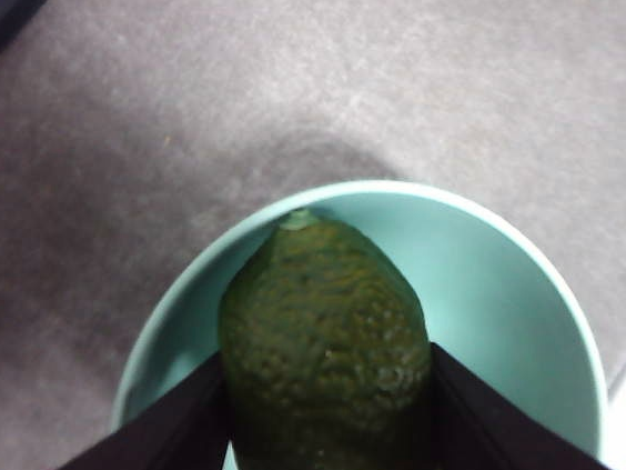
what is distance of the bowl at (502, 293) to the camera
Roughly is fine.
about 14 centimeters
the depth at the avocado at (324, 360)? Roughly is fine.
about 10 centimeters
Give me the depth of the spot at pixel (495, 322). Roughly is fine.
about 15 centimeters
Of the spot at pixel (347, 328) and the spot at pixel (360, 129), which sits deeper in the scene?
the spot at pixel (360, 129)
